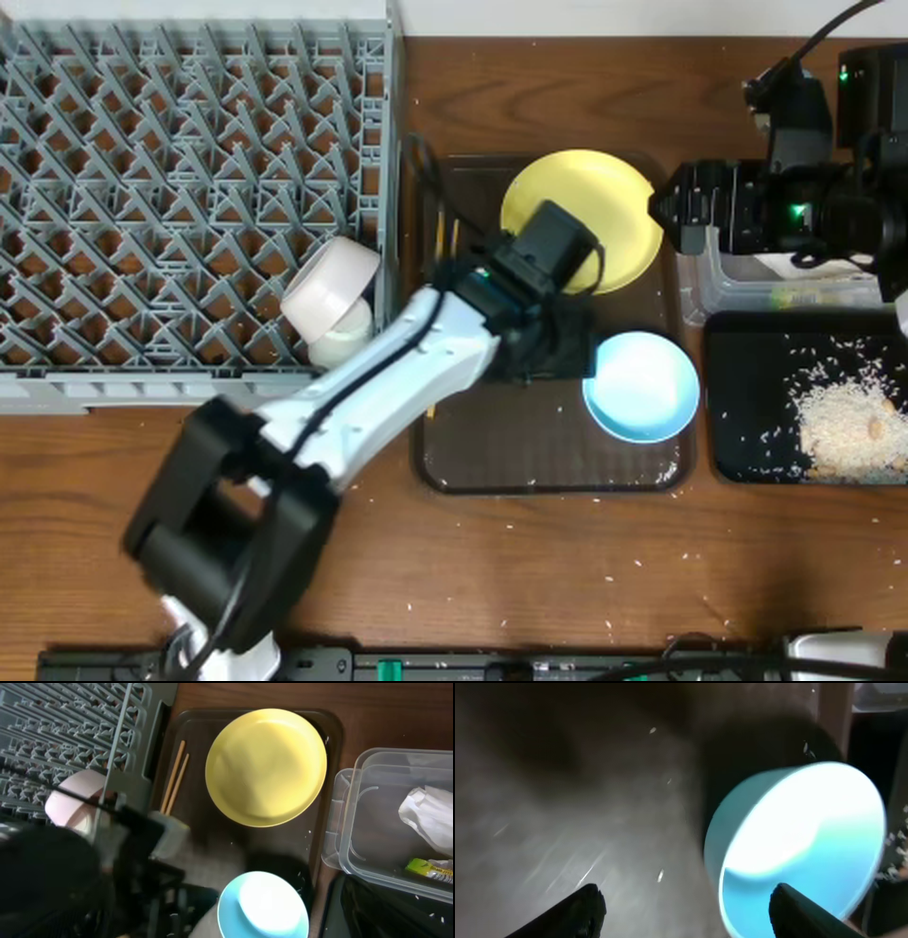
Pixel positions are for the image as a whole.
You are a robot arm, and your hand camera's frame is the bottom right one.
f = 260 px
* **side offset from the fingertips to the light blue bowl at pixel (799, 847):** Right: 9.1 centimeters.
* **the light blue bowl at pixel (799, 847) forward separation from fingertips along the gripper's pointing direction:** 9.4 centimeters.
